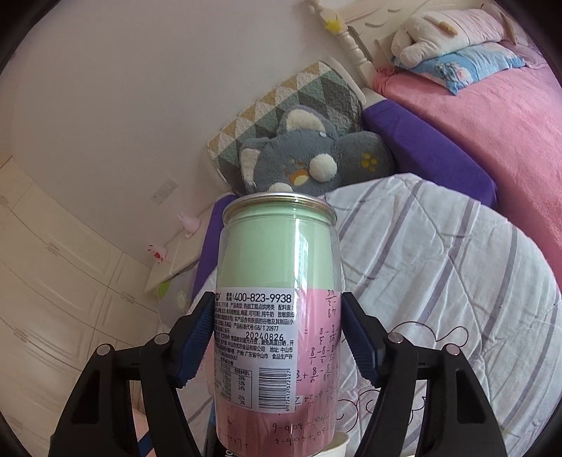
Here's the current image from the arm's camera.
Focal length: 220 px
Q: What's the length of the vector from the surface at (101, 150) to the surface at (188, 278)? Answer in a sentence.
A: In the real scene, the surface at (101, 150) and the surface at (188, 278) are separated by 40.2 in, point to point.
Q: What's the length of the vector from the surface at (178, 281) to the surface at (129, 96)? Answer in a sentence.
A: The segment joining the surface at (178, 281) and the surface at (129, 96) has a length of 42.3 in.
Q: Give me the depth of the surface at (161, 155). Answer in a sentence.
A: The camera is separated from the surface at (161, 155) by 40.9 in.
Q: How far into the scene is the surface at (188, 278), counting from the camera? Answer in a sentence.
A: From the look of it, the surface at (188, 278) is 41.3 in from the camera.
